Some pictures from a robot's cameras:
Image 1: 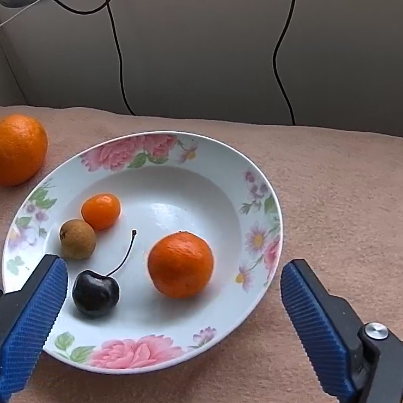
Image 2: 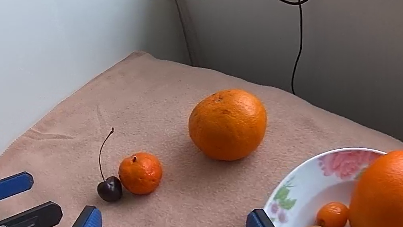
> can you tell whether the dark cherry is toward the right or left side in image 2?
left
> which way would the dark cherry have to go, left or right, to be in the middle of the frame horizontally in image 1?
right
